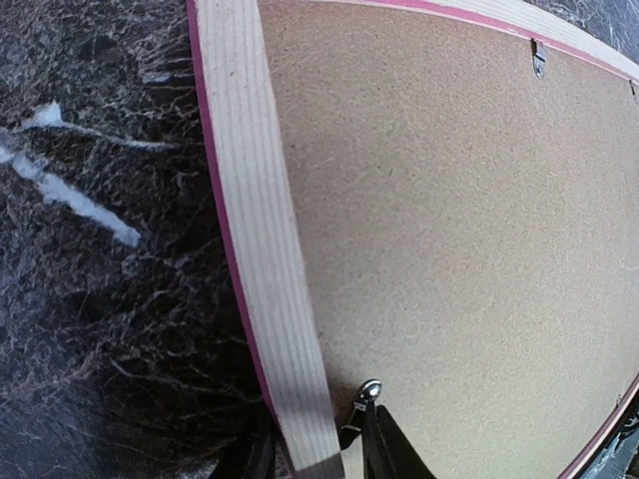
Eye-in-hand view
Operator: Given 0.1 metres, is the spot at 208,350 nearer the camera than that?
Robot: yes
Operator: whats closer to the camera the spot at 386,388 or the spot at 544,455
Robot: the spot at 386,388
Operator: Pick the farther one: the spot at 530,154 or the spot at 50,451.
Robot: the spot at 530,154
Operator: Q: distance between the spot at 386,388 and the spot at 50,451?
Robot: approx. 0.111 metres
